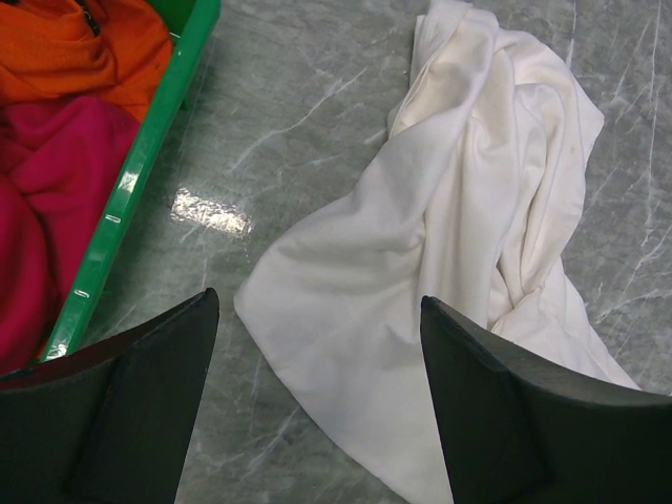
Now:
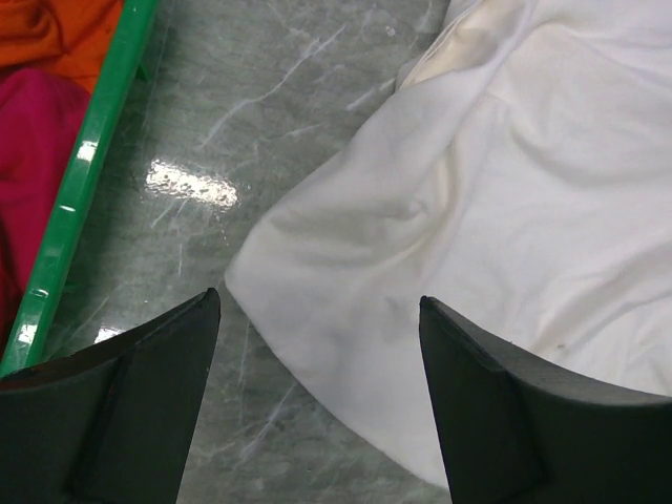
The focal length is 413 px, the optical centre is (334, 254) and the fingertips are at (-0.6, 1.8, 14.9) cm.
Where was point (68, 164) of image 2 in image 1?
[117, 179]
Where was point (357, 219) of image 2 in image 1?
[361, 250]
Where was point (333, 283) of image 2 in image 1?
[336, 309]
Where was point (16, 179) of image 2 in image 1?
[67, 191]
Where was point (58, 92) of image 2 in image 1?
[111, 117]
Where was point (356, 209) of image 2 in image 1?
[361, 240]
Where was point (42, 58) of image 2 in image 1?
[98, 87]
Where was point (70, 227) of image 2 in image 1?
[114, 236]
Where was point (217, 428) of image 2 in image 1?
[228, 439]
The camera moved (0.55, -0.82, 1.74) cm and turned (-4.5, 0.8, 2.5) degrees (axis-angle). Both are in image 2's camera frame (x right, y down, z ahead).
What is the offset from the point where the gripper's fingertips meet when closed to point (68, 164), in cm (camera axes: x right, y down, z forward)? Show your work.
Match in image 1: (117, 179)
Lens distortion: small
Corrected for the turn = (117, 179) rotated by (4.5, -0.8, -2.5) degrees = (102, 154)
Parallax in x = 102 - 68 = 34 px
Pixels from centre = 102 - 334 = -232 px
Depth = (focal length * move right - pixels from centre * move ahead) / parallax = (413 * 0.55 - (-232) * 1.74) / 34 = (227.15 - (-403.68)) / 34 = 630.83 / 34 = 18.6 cm
Right of the camera ~ -12.2 cm
Down from the camera ~ -4.1 cm
Offset = (right, down, depth) - fingertips = (-12.2, -4.1, 18.6) - (-0.6, 1.8, 14.9) = (-11.6, -5.9, 3.7) cm
Would closing now pinch that exact spot? no
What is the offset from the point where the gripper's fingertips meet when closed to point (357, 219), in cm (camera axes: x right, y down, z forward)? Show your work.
Match in image 1: (361, 250)
Lens distortion: small
Corrected for the turn = (361, 250) rotated by (4.5, -0.8, -2.5) degrees = (354, 216)
Parallax in x = 354 - 357 = -3 px, too small to triangulate
Depth ~ 26.4 cm
Right of the camera = (x - centre x) * depth / focal length = (357 - 334) * 26.4 / 413 = 1.5 cm
Down from the camera = (y - centre y) * depth / focal length = (219 - 254) * 26.4 / 413 = -2.2 cm
Offset = (right, down, depth) - fingertips = (1.5, -2.2, 26.4) - (-0.6, 1.8, 14.9) = (2.1, -4.0, 11.5) cm
Would closing now pinch that exact spot? no
